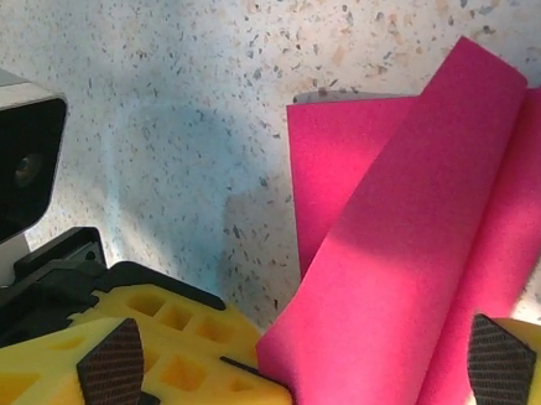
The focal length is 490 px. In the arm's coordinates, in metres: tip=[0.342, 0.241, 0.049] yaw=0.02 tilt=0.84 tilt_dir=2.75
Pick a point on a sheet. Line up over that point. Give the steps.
Sheet: pixel (422, 232)
Going straight down, the gripper lands at: (370, 308)
Gap right in the image ≈ 0.010 m
Gap up in the image ≈ 0.019 m
Image right, in the arm's axes = (cos(yaw), sin(yaw)) = (cos(0.02), sin(0.02)) = (1.000, 0.020)
Image up, in the arm's axes = (-sin(yaw), cos(yaw)) = (-0.020, 1.000)
Move = gap right × image right + gap up × image up = 0.010 × (1.000, 0.020) + 0.019 × (-0.020, 1.000) = (0.010, 0.019) m
Target = tip + move = (0.342, 0.241) + (0.010, 0.019) = (0.352, 0.260) m
Distance to move = √(0.010² + 0.019²) = 0.021 m
Lined up to begin with (within 0.02 m)? 0.021 ≥ 0.02, so no
